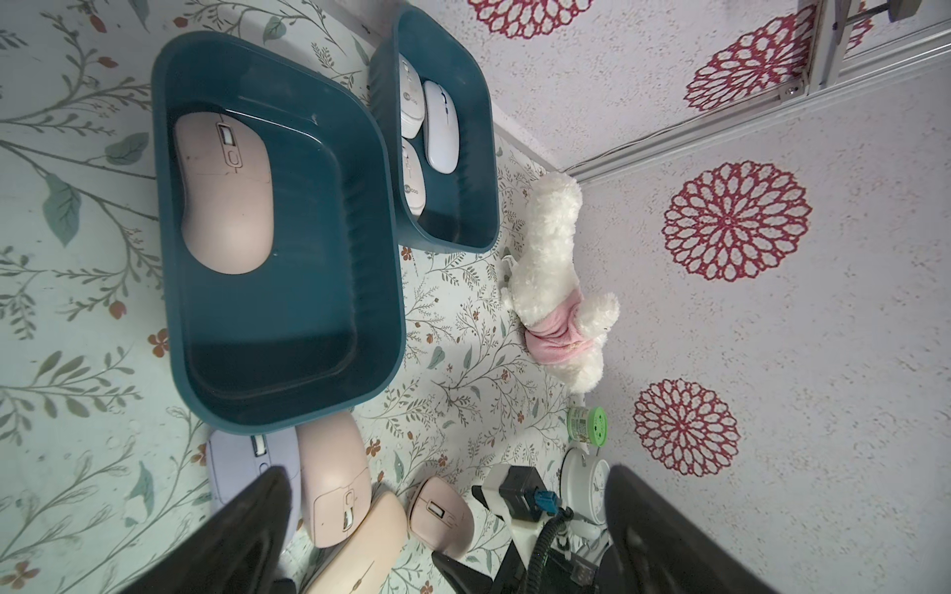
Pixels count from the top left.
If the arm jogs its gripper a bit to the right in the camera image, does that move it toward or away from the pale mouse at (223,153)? away from
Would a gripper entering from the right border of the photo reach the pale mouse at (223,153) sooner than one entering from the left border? no
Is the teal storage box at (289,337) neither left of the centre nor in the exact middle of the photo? no
